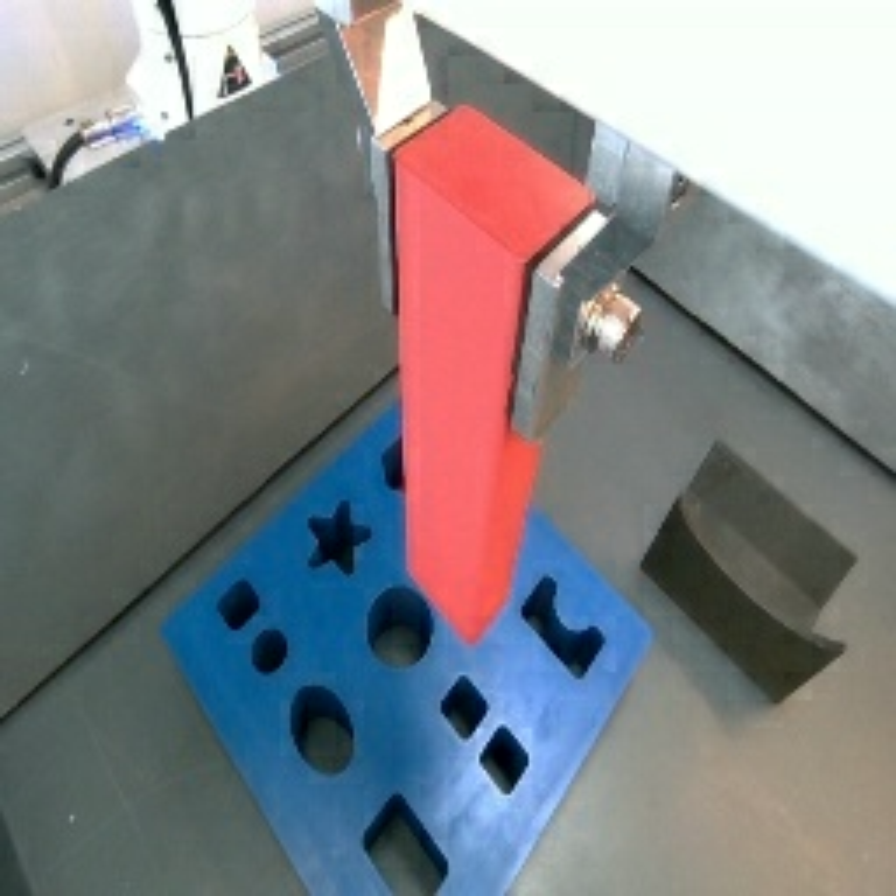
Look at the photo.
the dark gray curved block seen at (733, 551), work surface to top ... 63 mm
